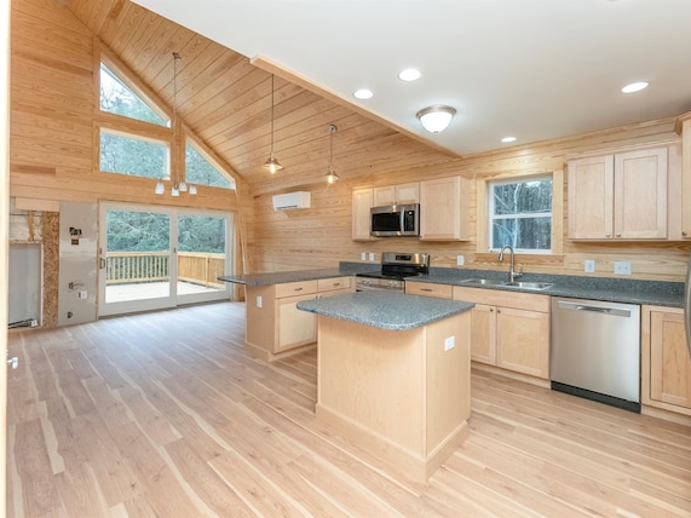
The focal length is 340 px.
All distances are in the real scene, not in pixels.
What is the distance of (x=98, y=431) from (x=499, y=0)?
11.7 feet

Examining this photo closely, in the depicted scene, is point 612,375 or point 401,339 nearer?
point 401,339

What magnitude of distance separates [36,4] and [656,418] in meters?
8.86

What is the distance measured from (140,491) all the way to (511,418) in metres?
2.46

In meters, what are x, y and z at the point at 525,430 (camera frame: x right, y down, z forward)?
(1.30, 1.23, 2.38)

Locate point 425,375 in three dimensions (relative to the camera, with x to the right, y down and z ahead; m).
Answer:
(0.47, 0.67, 1.94)

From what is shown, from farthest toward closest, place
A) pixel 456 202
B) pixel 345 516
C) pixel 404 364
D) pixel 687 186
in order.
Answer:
pixel 456 202 → pixel 687 186 → pixel 404 364 → pixel 345 516

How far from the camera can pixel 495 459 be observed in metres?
2.07

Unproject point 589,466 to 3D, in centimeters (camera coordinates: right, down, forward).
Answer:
(147, 125, 197)

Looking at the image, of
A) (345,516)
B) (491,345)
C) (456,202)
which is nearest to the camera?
(345,516)

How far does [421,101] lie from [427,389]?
217cm

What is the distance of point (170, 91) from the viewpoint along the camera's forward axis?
6039 millimetres

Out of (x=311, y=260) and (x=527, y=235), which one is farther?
(x=311, y=260)

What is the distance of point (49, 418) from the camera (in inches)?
104

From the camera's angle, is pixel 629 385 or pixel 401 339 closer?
pixel 401 339

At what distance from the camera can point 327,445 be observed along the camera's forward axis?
2233 millimetres

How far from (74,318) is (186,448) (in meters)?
4.64

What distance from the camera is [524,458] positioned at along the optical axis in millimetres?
2071

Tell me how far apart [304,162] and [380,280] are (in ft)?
8.93

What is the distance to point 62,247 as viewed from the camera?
5437 millimetres

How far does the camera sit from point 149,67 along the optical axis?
18.7 ft

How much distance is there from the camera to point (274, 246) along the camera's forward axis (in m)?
7.28

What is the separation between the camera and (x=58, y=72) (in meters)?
5.36
